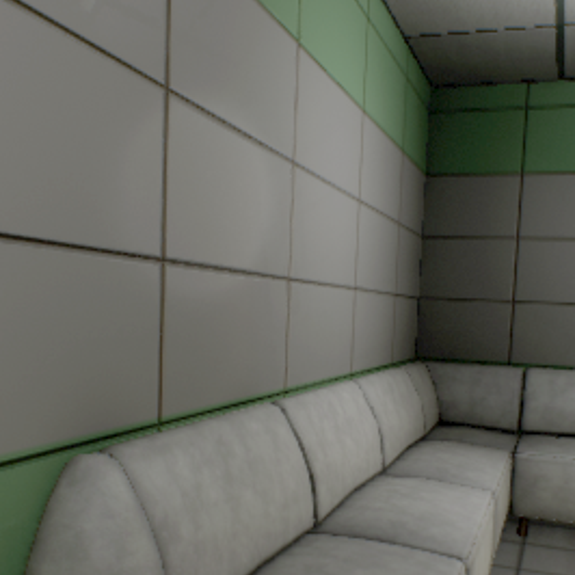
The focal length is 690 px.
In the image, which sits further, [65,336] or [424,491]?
[424,491]

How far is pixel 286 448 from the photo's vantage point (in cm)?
254

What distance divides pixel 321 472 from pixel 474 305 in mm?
3170

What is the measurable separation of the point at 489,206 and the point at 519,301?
79cm

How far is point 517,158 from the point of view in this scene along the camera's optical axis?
545 cm

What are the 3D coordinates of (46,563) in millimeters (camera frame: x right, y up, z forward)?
(-543, -633, 1554)

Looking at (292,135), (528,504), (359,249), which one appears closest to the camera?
(292,135)

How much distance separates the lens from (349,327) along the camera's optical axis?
3910 millimetres

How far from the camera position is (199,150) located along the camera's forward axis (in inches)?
92.4

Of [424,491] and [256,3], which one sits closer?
[256,3]

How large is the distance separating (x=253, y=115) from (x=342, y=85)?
1.11 m

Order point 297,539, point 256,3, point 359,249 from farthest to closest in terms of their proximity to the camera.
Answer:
point 359,249
point 256,3
point 297,539

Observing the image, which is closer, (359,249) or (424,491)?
(424,491)

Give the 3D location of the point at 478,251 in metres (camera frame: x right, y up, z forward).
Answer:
(1.55, 0.26, 5.52)

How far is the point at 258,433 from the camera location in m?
2.41

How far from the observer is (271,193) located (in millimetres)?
2876

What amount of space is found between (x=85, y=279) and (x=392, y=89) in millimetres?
3275

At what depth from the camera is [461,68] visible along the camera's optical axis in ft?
17.2

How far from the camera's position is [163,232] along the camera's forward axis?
7.05 ft

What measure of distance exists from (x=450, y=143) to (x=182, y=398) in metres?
4.08

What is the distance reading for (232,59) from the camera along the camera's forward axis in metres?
2.55

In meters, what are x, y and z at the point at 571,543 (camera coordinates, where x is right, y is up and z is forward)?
(1.90, -1.71, 4.30)

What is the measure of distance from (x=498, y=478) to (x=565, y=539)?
1196 millimetres
